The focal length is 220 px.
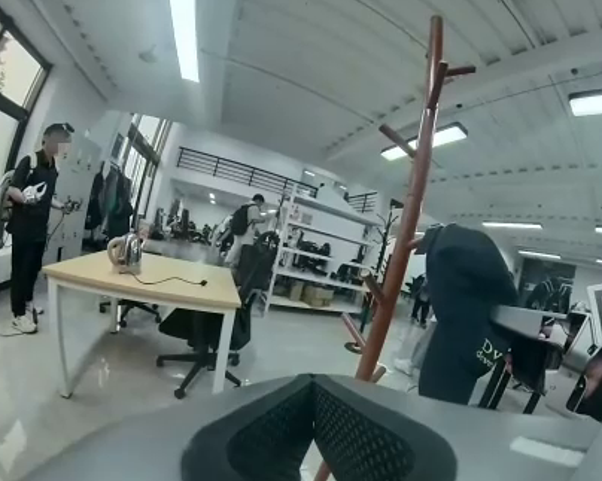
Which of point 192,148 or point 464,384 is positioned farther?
point 192,148

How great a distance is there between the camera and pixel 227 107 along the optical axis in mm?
3062

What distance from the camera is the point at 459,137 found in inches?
71.29

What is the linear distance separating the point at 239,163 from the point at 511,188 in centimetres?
604.8

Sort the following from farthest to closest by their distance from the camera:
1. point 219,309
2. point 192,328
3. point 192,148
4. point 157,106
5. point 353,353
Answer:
point 192,148
point 157,106
point 353,353
point 192,328
point 219,309

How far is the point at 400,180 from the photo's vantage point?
164.52 inches

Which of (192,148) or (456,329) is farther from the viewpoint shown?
(192,148)

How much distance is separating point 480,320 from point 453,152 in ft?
10.848

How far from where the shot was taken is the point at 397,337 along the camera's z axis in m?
3.206

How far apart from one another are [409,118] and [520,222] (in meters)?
3.949

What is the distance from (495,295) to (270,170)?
6264 millimetres

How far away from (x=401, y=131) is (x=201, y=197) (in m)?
5.254

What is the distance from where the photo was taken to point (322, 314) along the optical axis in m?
3.699

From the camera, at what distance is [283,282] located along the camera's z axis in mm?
3782

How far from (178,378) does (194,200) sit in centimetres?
562.5

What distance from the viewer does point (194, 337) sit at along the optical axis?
1.171m

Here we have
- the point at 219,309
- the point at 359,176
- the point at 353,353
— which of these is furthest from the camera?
the point at 359,176

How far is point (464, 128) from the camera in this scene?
1720 mm

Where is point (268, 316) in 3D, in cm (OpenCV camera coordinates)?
(-46.7, 107.9, 307.5)

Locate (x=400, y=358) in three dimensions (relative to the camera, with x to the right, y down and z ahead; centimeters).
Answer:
(125.4, 147.2, 244.0)

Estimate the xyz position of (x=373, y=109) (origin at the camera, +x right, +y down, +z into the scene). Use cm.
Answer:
(81.7, -155.2, 240.9)

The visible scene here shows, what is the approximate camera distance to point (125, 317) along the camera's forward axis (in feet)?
6.155
